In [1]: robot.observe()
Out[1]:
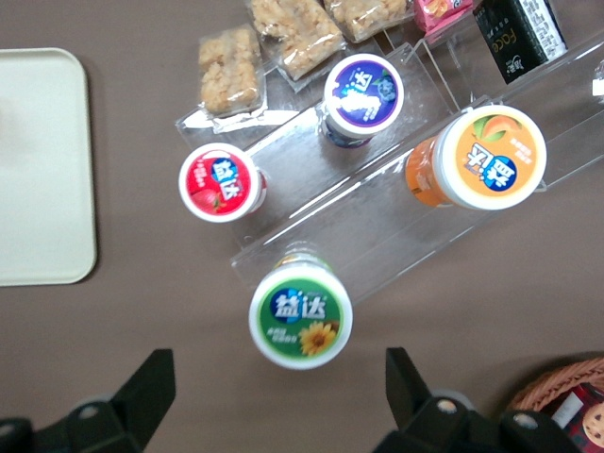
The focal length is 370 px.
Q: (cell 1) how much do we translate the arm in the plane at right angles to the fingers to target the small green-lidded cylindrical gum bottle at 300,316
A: Right: 0.007 meters, then up: 0.003 meters.
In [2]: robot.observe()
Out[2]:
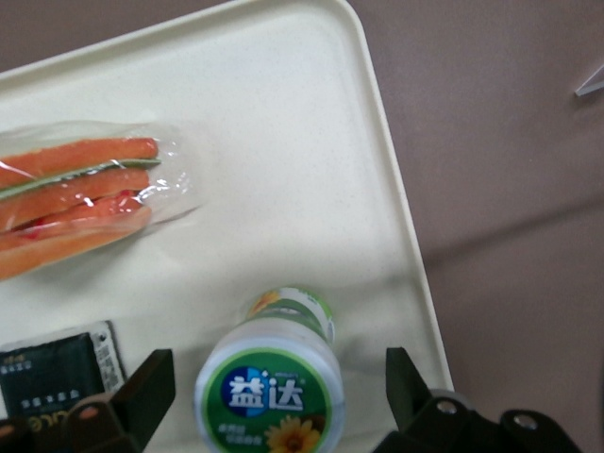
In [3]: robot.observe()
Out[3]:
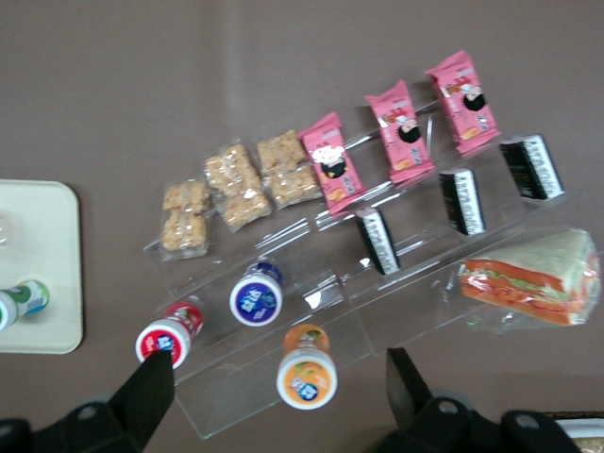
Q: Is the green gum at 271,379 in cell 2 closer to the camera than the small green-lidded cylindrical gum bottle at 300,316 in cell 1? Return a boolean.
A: True
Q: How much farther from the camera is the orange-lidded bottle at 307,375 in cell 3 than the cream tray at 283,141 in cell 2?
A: 0.131 meters.
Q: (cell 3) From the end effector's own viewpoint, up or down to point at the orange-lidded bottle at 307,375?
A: Down.
